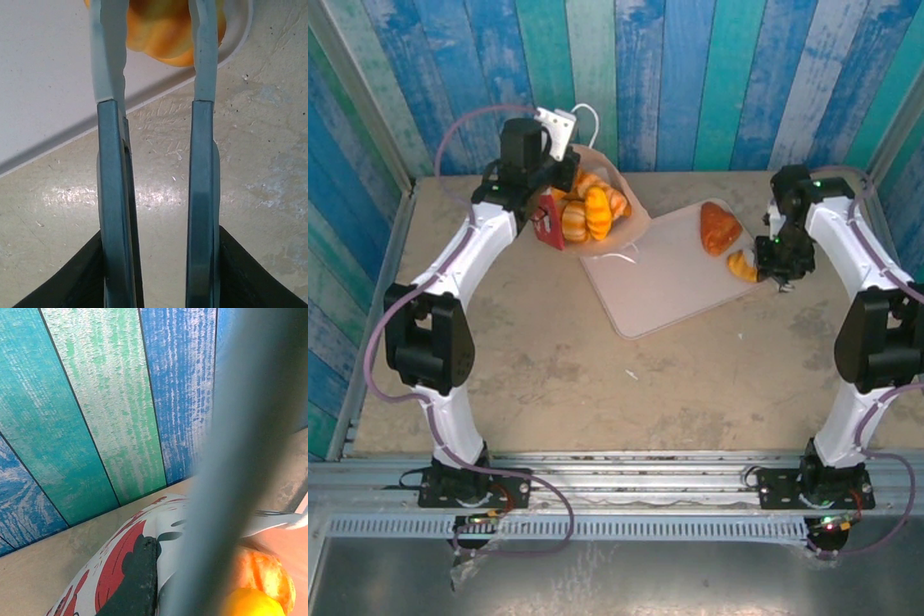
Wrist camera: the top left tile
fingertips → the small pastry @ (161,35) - 10.4 centimeters
